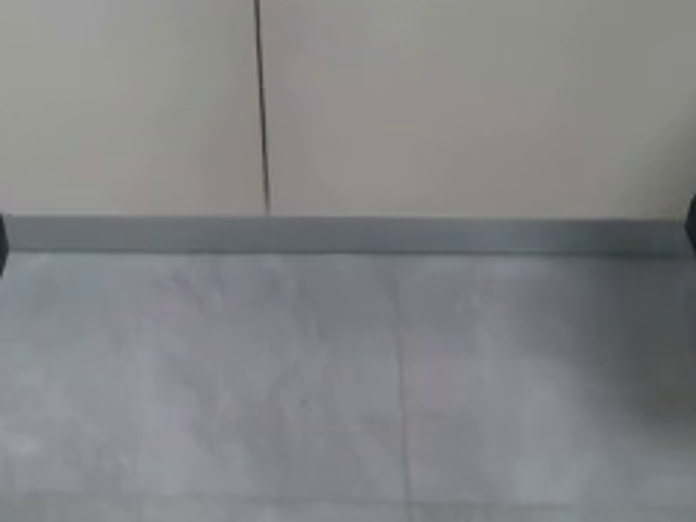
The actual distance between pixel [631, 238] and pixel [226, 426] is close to forty-seven centimetres.
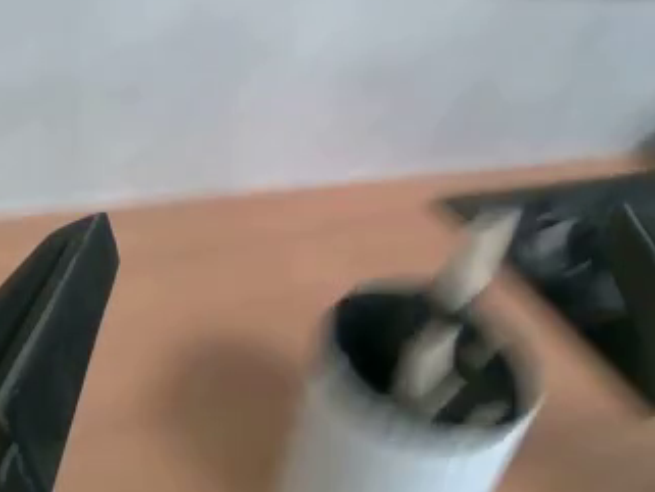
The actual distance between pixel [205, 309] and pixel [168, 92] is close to twenty-nine centimetres.
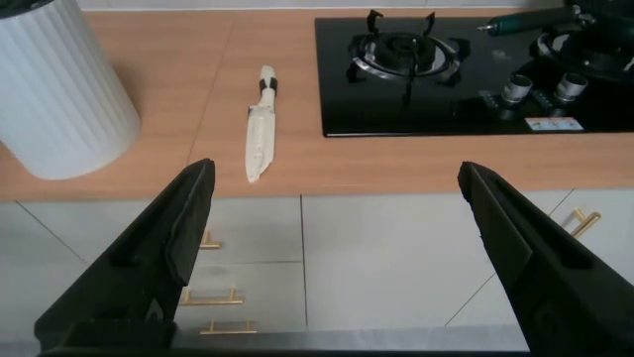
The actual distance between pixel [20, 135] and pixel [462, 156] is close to fifty-eight centimetres.
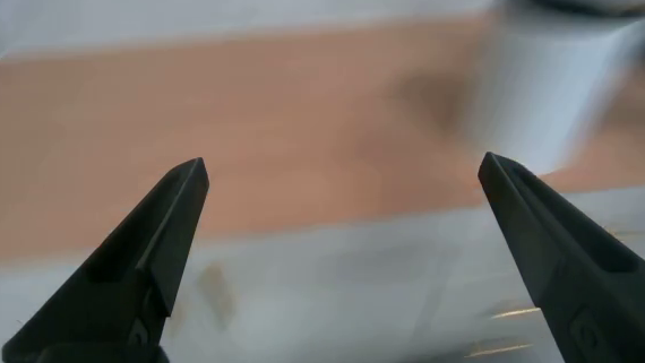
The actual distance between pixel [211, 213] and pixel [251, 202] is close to five centimetres.
